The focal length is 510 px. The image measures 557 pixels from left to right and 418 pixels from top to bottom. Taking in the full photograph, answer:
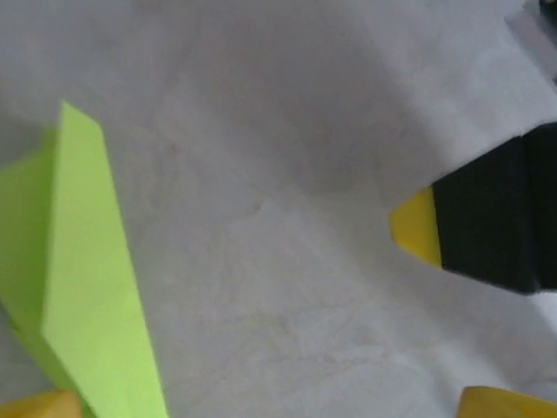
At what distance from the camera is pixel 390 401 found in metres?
0.290

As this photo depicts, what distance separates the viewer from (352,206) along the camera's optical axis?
31.6cm

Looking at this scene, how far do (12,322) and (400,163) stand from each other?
0.257 m

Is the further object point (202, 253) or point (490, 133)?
point (490, 133)

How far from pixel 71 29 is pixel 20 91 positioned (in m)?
0.044

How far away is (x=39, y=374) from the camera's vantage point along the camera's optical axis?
197mm

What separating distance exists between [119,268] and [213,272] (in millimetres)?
53

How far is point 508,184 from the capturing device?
197mm

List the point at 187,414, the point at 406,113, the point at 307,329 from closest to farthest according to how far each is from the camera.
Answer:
the point at 187,414, the point at 307,329, the point at 406,113

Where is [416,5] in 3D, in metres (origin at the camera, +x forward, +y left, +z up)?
(0.417, -0.111, 0.164)

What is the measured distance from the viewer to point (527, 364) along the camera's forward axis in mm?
369

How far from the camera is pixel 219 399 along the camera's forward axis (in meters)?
0.235

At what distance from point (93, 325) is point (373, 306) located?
0.559 feet

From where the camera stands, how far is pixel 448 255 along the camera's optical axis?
210mm

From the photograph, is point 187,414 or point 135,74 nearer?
point 187,414

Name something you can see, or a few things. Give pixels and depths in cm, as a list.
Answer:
- paper plane (78, 302): 18.8 cm

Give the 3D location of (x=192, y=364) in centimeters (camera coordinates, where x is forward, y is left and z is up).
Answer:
(23.3, 4.0, -7.2)

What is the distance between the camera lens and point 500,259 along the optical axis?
0.643ft
